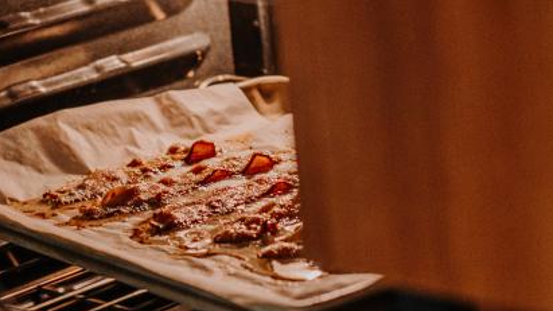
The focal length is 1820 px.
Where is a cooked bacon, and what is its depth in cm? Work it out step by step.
Location: (205, 206)
Endpoints: (135, 232), (288, 177)
Size in the image = sqrt((288 - 135)**2 + (232 - 177)**2) = 163 px
True size ~ 10.8 cm
Distance = focal length * true size / size in the image = 1820 * 10.8 / 163 = 120.6 cm
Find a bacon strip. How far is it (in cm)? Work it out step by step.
Location: (166, 190)
Endpoints: (80, 217), (281, 182)
Size in the image = sqrt((281 - 80)**2 + (217 - 182)**2) = 204 px
True size ~ 14.0 cm
Distance = focal length * true size / size in the image = 1820 * 14.0 / 204 = 124.9 cm
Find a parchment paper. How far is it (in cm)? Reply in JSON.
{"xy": [113, 146], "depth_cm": 134.3}
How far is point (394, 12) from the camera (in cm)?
75.3
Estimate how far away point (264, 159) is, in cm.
126.7
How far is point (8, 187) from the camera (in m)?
1.28
